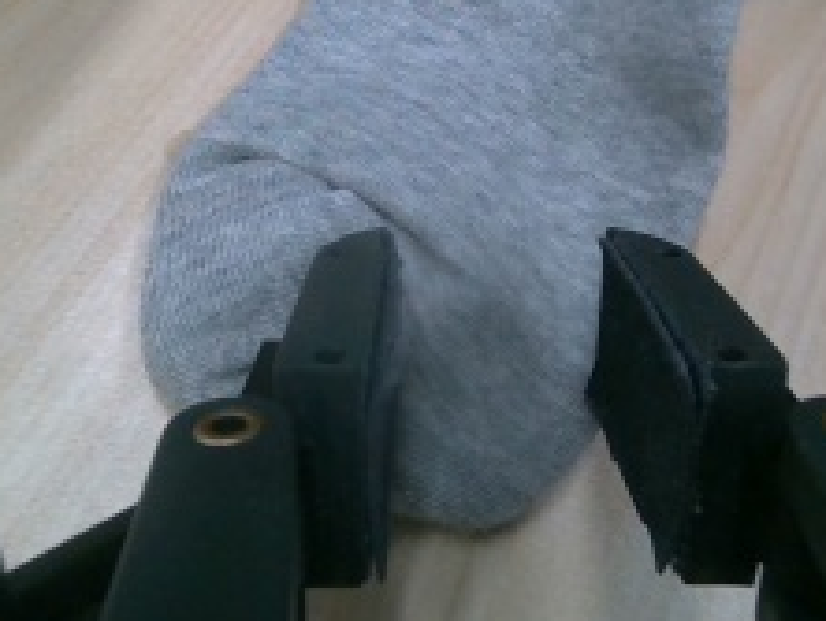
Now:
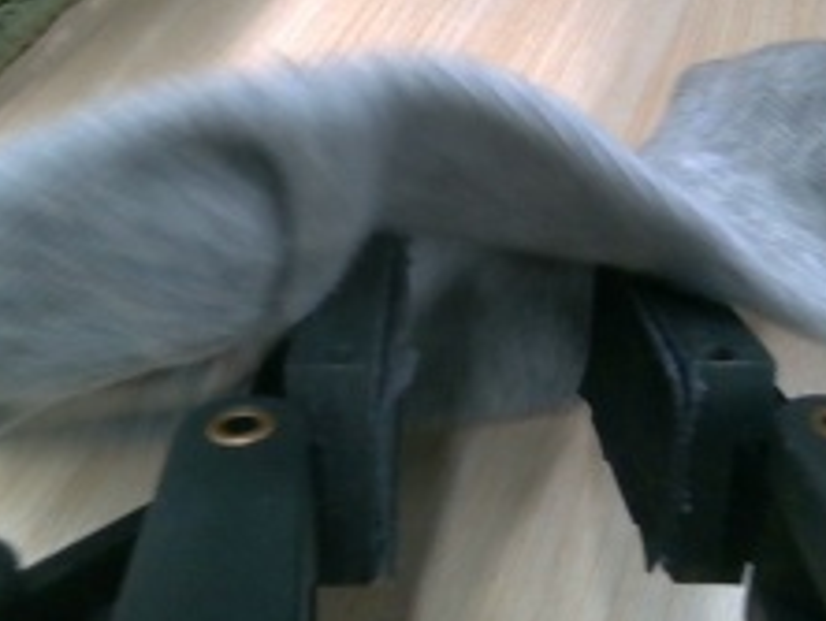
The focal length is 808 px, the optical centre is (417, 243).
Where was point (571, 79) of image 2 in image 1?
out of view
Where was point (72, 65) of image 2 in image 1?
out of view
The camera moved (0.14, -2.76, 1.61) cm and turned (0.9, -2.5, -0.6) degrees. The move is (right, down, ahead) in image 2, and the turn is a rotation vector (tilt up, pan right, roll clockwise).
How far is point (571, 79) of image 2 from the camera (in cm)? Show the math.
Match in image 1: out of view, so can't triangulate
Estimated depth ≈ 14.2 cm
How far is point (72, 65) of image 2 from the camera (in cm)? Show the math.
Match in image 1: out of view, so can't triangulate
Estimated depth ≈ 13.0 cm
